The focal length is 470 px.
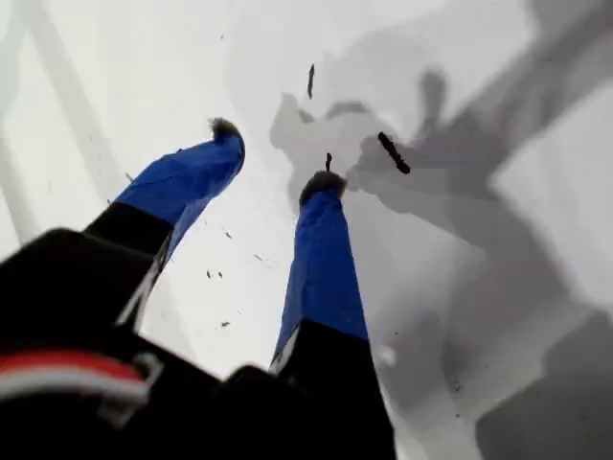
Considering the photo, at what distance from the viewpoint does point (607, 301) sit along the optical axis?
0.433 feet

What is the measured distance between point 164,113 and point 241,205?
0.211 ft

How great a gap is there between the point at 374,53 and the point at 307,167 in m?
0.050

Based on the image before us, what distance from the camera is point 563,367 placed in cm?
14.4

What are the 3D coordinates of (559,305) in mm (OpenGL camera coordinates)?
(76, -22, -140)

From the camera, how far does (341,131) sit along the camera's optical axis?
172 mm

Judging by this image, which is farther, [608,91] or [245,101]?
[245,101]

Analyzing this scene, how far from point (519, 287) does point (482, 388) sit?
1.62 inches

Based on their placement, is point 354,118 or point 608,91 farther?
point 354,118

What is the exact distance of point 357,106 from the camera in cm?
16.5

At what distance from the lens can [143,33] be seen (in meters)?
0.228

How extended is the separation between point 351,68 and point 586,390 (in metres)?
0.126

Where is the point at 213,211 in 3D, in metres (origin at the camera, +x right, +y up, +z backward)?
(-0.045, 0.009, -0.231)

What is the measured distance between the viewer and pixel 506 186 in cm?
14.0

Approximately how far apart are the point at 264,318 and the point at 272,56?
120mm

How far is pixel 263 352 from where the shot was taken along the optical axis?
235mm

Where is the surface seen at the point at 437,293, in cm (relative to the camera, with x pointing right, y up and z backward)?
(4.7, -2.2, -16.5)

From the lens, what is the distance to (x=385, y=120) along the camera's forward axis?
0.159m

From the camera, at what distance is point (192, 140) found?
22.6cm

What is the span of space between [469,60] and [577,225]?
5.6cm

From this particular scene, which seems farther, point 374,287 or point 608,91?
point 374,287
